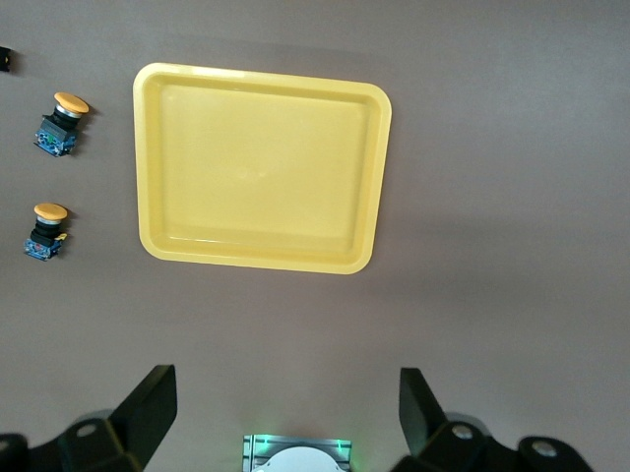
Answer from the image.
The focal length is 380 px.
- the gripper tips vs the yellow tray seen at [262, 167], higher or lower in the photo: Lower.
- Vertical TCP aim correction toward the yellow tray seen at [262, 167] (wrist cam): Up.
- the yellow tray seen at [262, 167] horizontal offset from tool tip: 6 cm left.
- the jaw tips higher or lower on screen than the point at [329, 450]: Higher.
